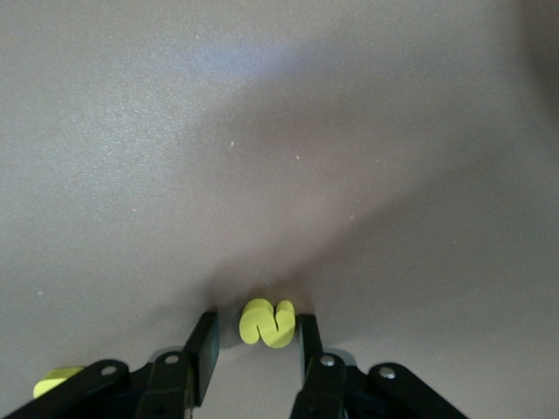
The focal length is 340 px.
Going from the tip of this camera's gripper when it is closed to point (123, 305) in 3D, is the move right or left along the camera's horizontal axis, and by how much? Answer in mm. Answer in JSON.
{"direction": "left", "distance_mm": 62}

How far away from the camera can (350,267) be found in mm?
148

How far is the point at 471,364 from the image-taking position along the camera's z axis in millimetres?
161

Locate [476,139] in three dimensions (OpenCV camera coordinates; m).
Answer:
(0.077, -0.028, 0.133)

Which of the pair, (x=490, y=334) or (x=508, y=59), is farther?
(x=490, y=334)

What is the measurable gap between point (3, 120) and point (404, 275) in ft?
0.586

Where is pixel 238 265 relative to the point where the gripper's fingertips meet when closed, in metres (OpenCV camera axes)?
(-0.008, -0.036, -0.015)

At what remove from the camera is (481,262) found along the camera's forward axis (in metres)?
0.147

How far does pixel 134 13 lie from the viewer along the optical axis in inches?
4.85

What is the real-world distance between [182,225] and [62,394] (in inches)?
2.75

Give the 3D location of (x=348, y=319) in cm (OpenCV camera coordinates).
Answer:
(3.1, 5.0, 15.5)

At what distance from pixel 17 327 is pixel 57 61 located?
123 mm

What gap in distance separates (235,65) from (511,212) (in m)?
0.128

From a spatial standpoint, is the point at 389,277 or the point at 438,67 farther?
the point at 389,277

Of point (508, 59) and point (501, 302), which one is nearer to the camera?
point (508, 59)

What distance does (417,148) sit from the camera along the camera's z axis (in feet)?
0.442

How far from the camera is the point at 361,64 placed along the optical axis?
127mm

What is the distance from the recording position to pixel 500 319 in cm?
15.4

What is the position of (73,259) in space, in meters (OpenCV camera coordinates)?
(-0.093, 0.022, 0.149)

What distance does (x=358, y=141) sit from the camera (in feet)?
0.440

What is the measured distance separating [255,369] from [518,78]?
6.60 inches

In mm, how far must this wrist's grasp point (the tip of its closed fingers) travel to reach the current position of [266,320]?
20

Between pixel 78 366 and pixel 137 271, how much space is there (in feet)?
0.203

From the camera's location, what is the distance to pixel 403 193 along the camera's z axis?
13.9 cm

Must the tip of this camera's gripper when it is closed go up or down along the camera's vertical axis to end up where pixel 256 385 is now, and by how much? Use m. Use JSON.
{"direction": "down", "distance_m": 0.026}
